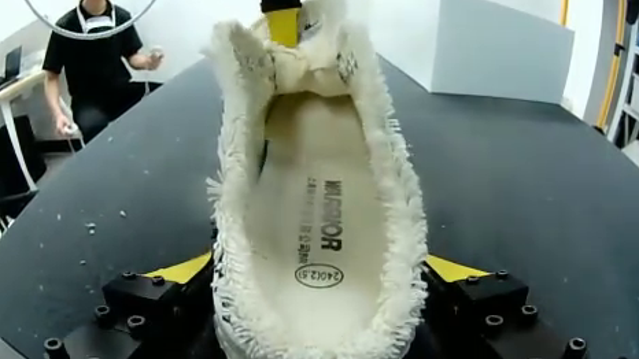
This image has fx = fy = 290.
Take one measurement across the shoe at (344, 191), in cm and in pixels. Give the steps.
True size ≈ 7.2 cm
Edges: (210, 197), (418, 188)
Size in the image = √((418 − 210)² + (197 − 188)²) = 208 px
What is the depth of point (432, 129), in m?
0.260
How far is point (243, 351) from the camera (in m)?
0.064
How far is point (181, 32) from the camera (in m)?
1.391
